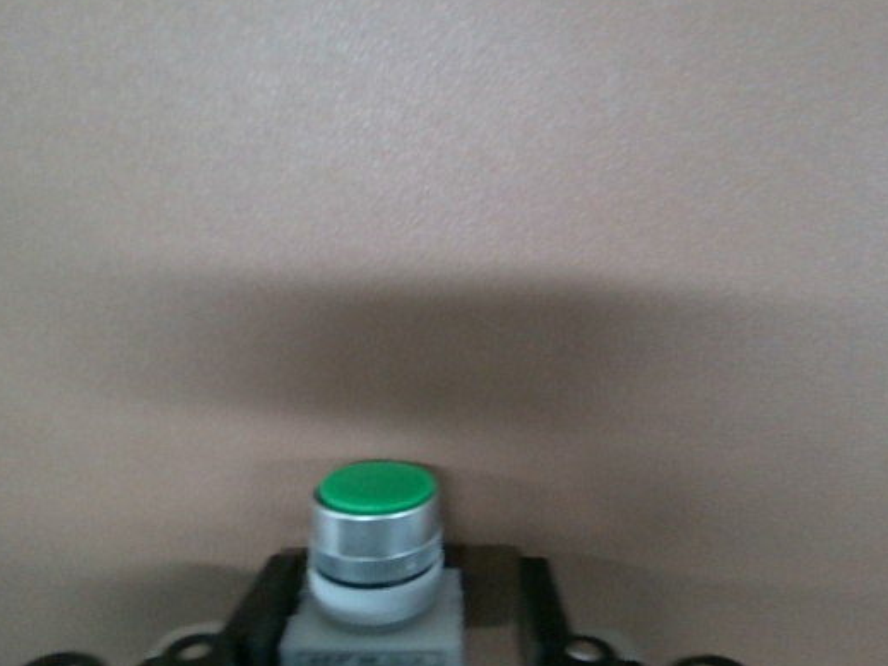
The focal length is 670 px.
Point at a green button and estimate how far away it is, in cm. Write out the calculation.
Location: (378, 487)
Edges: (317, 487), (433, 487)
Span in pixels = 433 - 317 = 116 px
True span ≈ 2.3 cm
Distance from the camera = focal length × true span / span in pixels = 670 × 2.3 / 116 = 13.3 cm
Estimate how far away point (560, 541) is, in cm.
15.6
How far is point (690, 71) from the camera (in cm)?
13.6
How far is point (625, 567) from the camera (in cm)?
15.8
